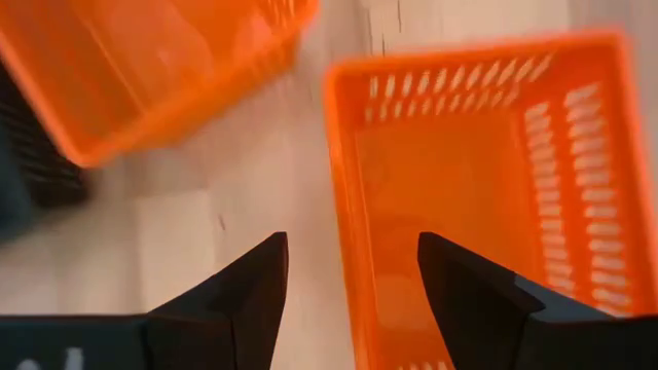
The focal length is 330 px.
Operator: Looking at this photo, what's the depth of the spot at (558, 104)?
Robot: About 15.1 centimeters.
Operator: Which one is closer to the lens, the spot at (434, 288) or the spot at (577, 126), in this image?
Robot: The spot at (434, 288).
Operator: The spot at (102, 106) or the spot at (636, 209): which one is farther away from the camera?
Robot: The spot at (102, 106).
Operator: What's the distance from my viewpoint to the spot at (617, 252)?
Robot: About 13.4 centimeters.
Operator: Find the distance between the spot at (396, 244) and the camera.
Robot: About 17.7 centimeters.
